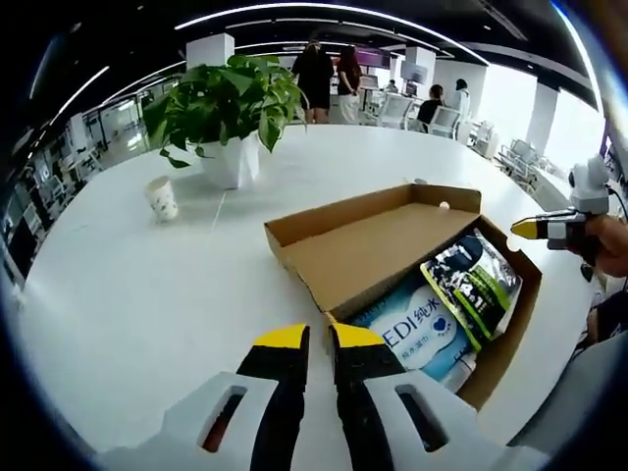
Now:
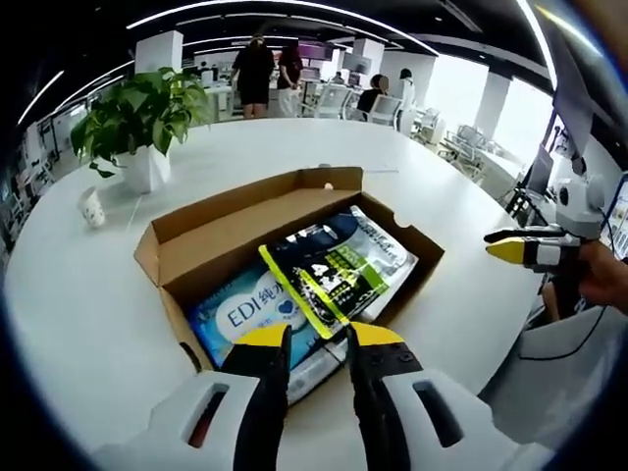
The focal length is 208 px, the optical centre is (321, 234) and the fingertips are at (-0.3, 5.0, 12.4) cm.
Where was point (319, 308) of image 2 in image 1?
[471, 325]
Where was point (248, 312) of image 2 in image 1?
[405, 331]
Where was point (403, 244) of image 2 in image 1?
[513, 267]
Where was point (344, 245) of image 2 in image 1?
[478, 266]
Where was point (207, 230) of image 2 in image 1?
[333, 239]
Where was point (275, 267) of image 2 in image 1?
[436, 286]
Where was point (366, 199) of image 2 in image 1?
[485, 223]
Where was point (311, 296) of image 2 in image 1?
[465, 314]
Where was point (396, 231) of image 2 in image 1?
[508, 254]
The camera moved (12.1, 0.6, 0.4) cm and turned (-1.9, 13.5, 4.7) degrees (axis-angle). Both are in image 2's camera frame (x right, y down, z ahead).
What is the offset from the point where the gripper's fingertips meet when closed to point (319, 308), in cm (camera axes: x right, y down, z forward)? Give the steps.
Match in image 1: (471, 325)
Lens distortion: too large to triangulate
Estimated depth ≈ 18.6 cm
Right of the camera ≈ -0.2 cm
Down from the camera ≈ 7.0 cm
Offset = (right, down, depth) - fingertips = (-0.2, 7.0, 18.6) - (-0.3, 5.0, 12.4) = (0.1, 2.0, 6.2) cm
Would the fingertips close on that exact spot? no
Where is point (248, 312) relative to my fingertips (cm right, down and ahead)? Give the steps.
Match in image 1: (405, 331)
Lens distortion: too large to triangulate
Estimated depth ≈ 19.4 cm
Right of the camera ≈ -7.5 cm
Down from the camera ≈ 8.1 cm
Offset = (right, down, depth) - fingertips = (-7.5, 8.1, 19.4) - (-0.3, 5.0, 12.4) = (-7.2, 3.1, 7.0) cm
Would the fingertips close on that exact spot? no
